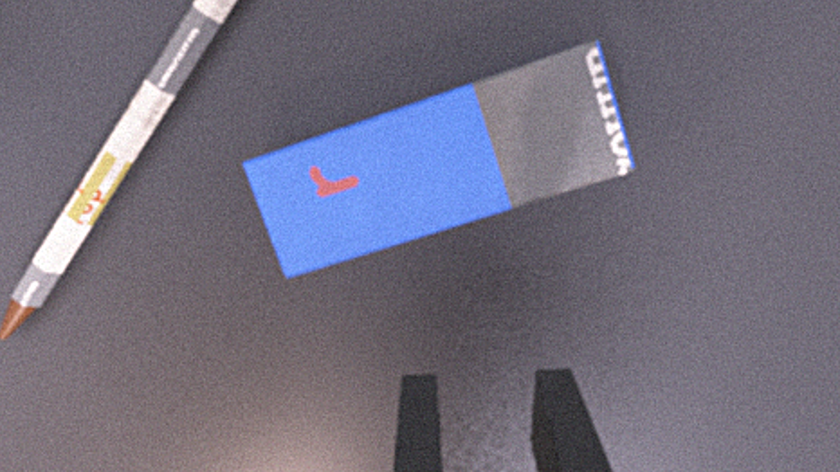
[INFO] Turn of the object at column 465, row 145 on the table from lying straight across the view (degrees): 19
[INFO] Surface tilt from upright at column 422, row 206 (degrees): 90
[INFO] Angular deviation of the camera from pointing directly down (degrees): 13
